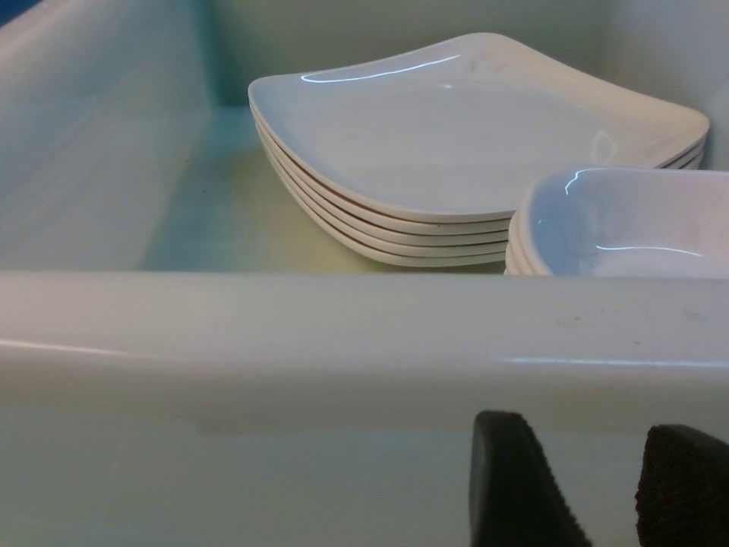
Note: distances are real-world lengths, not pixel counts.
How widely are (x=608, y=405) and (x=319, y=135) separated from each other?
0.337 m

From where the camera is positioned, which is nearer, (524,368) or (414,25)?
(524,368)

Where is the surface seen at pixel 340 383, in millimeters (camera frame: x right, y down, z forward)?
(-4, 19, 118)

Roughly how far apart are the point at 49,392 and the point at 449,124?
36.7 centimetres

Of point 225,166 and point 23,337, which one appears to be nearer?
point 23,337

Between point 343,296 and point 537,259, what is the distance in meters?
0.116

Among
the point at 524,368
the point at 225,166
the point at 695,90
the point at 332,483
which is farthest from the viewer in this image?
the point at 225,166

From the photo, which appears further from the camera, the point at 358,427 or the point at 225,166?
the point at 225,166

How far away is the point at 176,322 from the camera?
0.389 ft

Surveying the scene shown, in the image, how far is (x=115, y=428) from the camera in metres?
0.142

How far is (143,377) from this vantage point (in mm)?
115

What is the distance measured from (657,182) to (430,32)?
1.009 ft

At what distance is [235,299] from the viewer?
0.403 ft

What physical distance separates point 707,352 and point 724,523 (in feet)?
0.114

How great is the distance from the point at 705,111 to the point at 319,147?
219 mm

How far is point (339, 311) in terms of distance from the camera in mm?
120

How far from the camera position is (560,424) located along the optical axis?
4.73 inches

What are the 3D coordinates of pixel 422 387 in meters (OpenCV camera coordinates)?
(0.010, 0.019, 0.117)

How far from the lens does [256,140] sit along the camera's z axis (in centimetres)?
52.9

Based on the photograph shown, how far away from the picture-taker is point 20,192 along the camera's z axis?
27.3 centimetres

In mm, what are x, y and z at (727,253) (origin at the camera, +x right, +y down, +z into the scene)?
(141, -8, 274)

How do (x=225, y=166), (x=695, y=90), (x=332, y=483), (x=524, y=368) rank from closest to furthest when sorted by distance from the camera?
(x=524, y=368), (x=332, y=483), (x=695, y=90), (x=225, y=166)

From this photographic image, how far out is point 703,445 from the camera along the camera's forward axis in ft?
0.308
